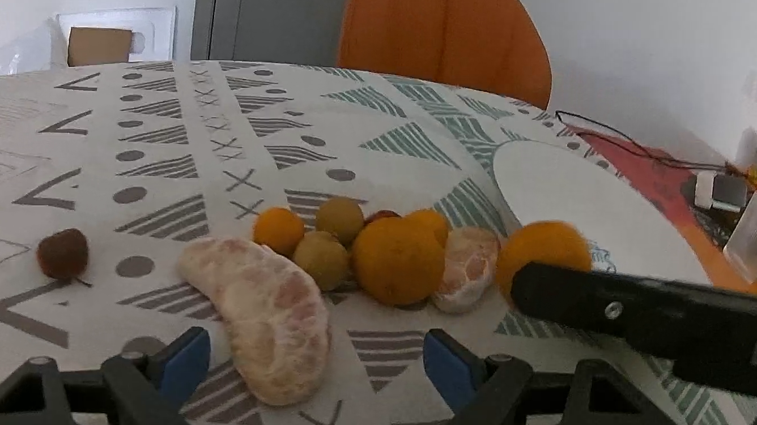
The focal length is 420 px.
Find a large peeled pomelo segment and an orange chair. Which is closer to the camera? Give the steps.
Large peeled pomelo segment: pixel (267, 311), depth ≈ 16.3 cm
Orange chair: pixel (442, 21), depth ≈ 68.8 cm
Depths: 16.3 < 68.8
Closer: large peeled pomelo segment
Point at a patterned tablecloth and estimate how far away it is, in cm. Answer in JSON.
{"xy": [153, 130], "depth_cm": 26.9}
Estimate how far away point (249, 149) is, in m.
0.26
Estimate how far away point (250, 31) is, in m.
1.45
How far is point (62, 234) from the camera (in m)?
0.16
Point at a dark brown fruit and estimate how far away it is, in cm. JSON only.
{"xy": [63, 252], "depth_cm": 15.7}
